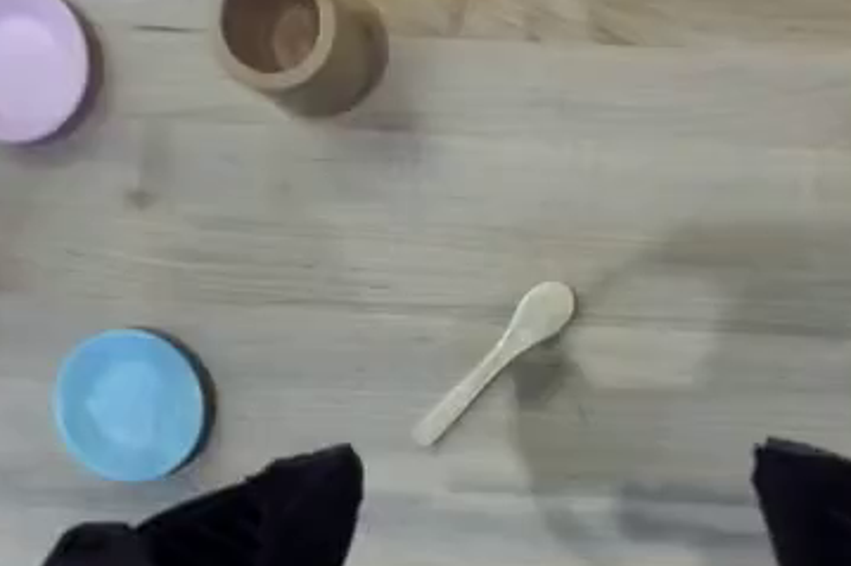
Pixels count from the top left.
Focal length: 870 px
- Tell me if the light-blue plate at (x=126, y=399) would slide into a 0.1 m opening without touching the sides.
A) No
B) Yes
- B
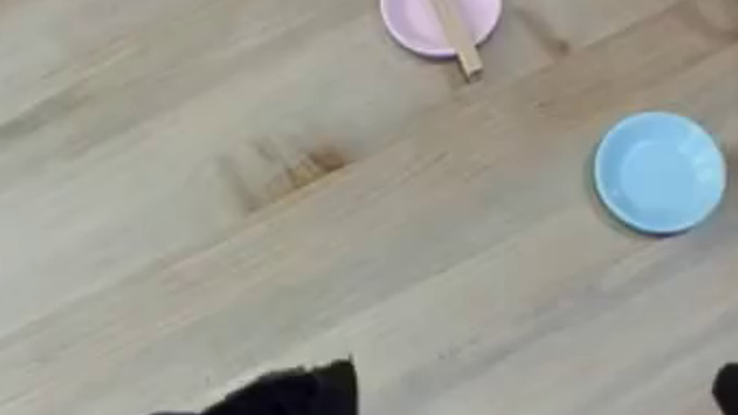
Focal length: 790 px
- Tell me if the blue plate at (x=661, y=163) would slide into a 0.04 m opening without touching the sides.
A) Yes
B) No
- B
